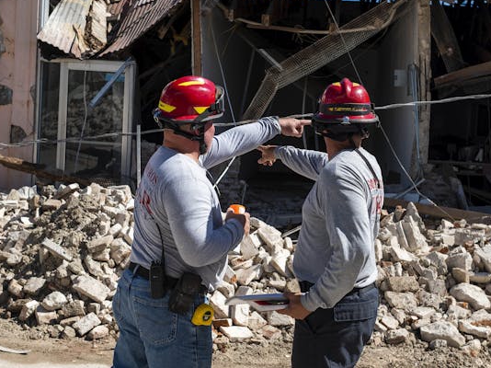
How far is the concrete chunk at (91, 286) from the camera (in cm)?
533.6
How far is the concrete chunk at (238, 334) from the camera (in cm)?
502.3
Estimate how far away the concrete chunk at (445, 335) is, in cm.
492.8
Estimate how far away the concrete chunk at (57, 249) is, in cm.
576.2
